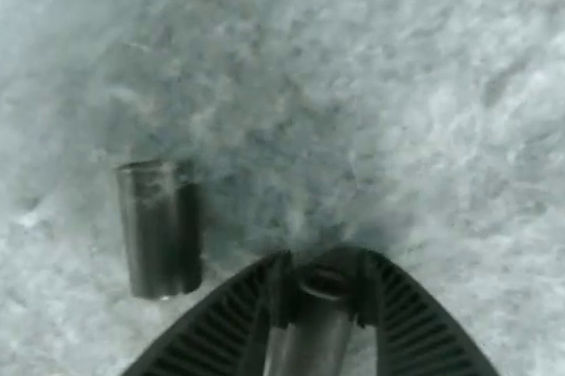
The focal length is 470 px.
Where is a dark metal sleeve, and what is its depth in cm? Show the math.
Location: (157, 188)
Opposite edges: (154, 161), (171, 295)
Apparent size = sqrt((171 - 154)^2 + (295 - 161)^2) = 135 px
Physical size ≈ 3.3 cm
Depth = focal length * physical size / apparent size = 470 * 3.3 / 135 = 11.5 cm
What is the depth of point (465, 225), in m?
0.12
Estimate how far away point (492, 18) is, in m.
0.11
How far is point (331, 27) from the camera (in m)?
0.11
